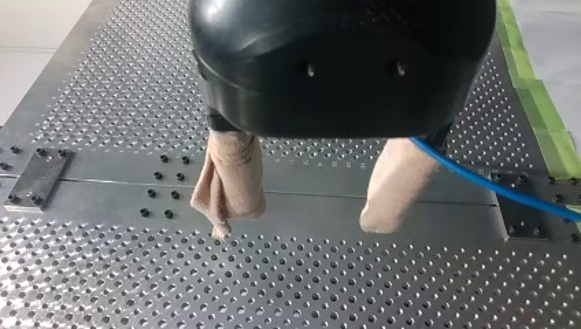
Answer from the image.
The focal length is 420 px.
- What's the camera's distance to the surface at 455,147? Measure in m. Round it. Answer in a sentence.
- The distance from the camera to the surface at 455,147 is 0.60 meters.
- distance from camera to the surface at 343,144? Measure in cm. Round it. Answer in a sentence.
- The camera sees the surface at 343,144 at a depth of 60 centimeters.
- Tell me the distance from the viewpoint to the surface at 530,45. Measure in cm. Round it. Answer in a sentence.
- The depth of the surface at 530,45 is 76 centimeters.
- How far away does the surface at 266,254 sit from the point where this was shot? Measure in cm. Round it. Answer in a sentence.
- The distance from the camera to the surface at 266,254 is 49 centimeters.
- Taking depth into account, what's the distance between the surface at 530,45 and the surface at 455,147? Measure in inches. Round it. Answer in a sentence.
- In the real scene, the surface at 530,45 and the surface at 455,147 are separated by 13 inches, point to point.
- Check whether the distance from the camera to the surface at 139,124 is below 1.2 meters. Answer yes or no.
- yes
